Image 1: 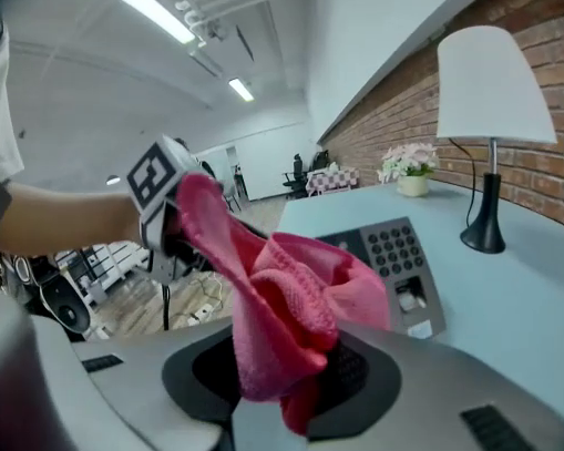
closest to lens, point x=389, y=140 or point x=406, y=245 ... Point x=406, y=245
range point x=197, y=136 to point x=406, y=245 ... 5.48 meters
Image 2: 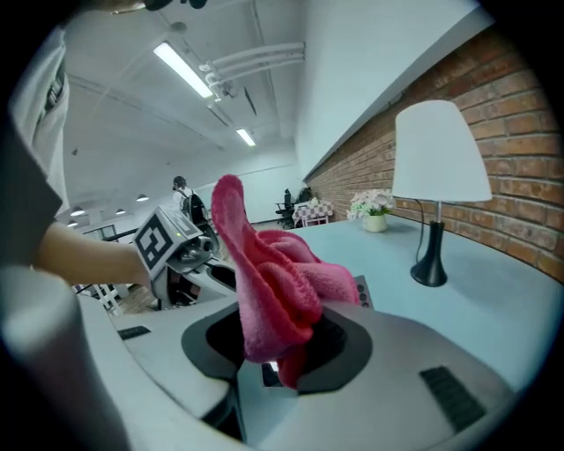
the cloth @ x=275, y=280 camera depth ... 0.08 meters
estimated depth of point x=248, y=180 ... 4.44 meters
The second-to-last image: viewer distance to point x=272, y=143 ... 4.13 meters
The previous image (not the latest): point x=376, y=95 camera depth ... 0.94 meters
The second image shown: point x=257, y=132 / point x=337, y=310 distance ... 4.53 meters
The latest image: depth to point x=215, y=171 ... 4.44 meters
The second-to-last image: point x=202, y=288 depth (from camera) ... 1.63 meters
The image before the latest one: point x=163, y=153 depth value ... 0.13 meters
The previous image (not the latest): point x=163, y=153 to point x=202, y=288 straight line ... 1.83 meters
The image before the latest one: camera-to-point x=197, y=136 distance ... 4.22 meters
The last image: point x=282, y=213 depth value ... 4.13 meters
